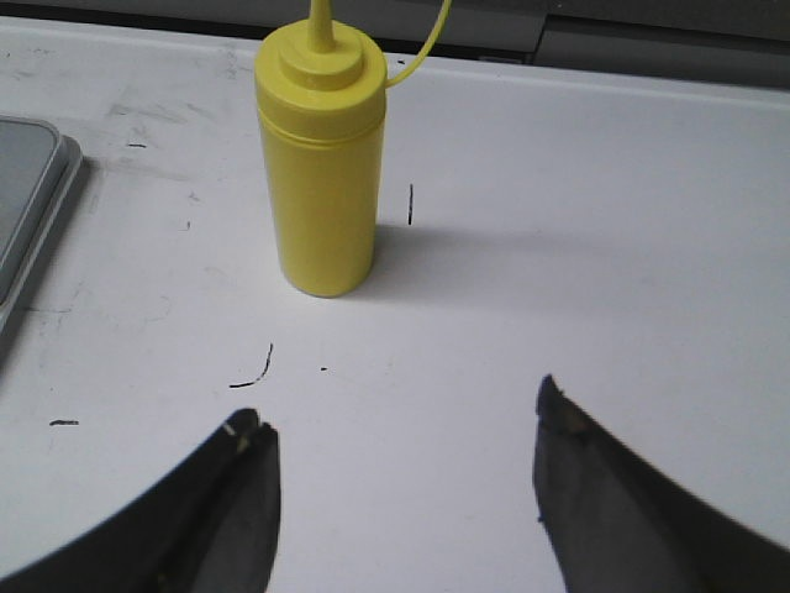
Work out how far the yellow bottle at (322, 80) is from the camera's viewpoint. 26.5 cm
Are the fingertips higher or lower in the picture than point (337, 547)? Higher
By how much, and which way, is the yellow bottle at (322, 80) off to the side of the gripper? 3.4 cm left
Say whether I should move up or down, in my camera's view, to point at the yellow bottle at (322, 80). Up
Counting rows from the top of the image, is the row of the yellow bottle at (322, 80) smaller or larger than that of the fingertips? Smaller
